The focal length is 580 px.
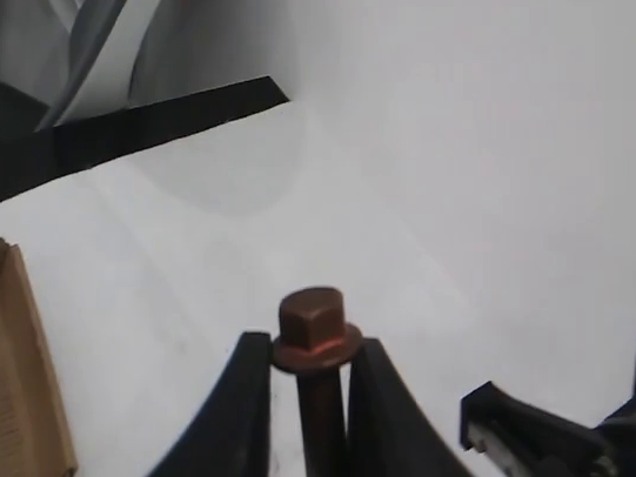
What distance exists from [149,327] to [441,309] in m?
0.28

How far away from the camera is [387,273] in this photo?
552mm

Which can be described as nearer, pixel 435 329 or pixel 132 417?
pixel 132 417

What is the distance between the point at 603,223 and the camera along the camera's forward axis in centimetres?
48.9

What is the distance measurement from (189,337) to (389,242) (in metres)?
0.24

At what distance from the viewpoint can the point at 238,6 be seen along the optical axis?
65.2 centimetres

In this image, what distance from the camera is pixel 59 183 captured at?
0.44 metres

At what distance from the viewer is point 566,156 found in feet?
1.63

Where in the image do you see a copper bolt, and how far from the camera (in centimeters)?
[312,324], 10.9 centimeters

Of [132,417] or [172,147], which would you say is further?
[172,147]

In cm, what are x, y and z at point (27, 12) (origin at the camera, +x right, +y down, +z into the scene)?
(-40.8, -31.8, 79.8)

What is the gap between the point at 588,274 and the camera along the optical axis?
1.662 ft

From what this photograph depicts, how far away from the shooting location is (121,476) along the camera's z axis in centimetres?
34.6

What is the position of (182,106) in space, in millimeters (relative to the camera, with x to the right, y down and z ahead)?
(-137, -134, 578)

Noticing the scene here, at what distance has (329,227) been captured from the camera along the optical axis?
556mm

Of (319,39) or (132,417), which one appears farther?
(319,39)

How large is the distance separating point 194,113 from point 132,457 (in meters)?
0.34
